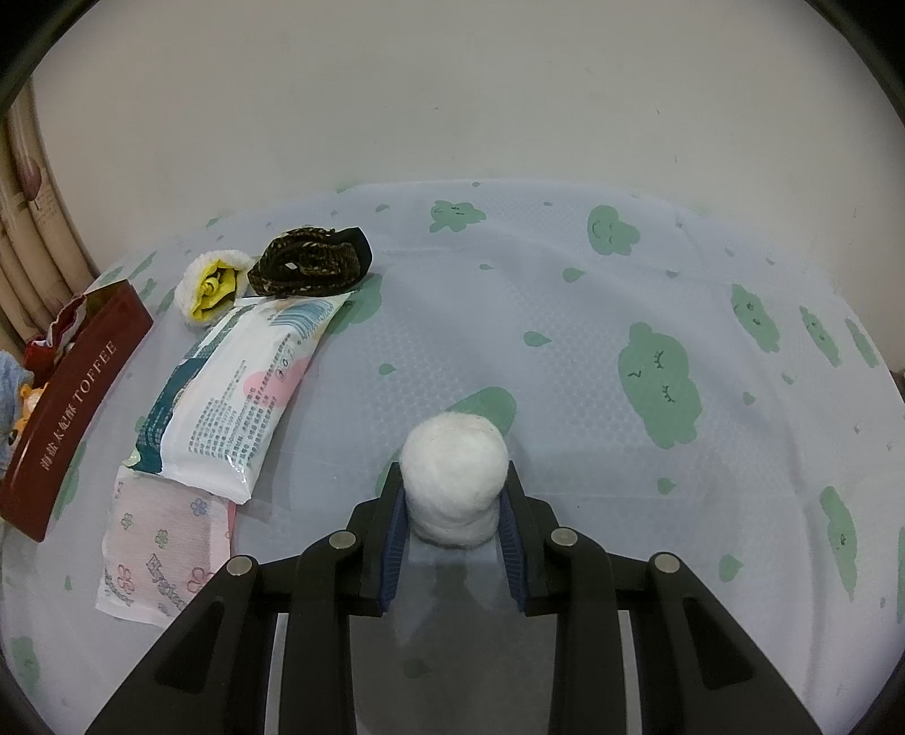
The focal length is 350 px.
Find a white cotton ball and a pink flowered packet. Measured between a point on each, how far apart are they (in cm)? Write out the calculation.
White cotton ball: pixel (453, 460), depth ≈ 9.6 cm
Pink flowered packet: pixel (168, 534), depth ≈ 9.9 cm
Gap in the image plane ≈ 12.6 cm
Depth gap = 9.9 - 9.6 = 0.3 cm
Distance = sqrt(gap in the image plane^2 + depth gap^2) = sqrt(12.6^2 + 0.3^2) = 12.6 cm
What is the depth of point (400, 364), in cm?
16.7
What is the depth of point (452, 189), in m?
0.293
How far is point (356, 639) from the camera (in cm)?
9.1
